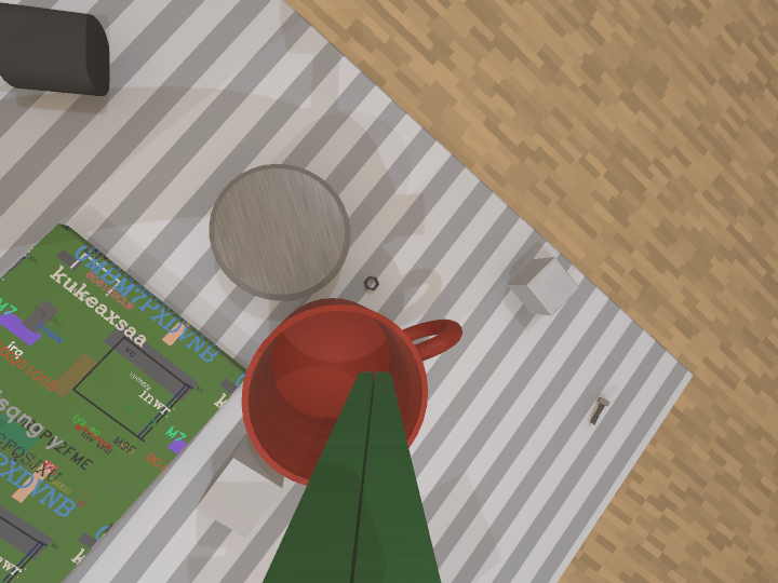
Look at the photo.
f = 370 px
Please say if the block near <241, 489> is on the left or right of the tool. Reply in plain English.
With the gripper as reference, the block near <241, 489> sits to the left.
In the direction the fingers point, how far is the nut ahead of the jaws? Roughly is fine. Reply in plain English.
Along the gripper's pointing direction, the nut lies ahead of the fingertips by 111 millimetres.
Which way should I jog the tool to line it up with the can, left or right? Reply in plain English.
To center on the can, the arm must translate left.
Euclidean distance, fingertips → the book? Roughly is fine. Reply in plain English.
The book sits 194 millimetres from the gripper's fingertips.
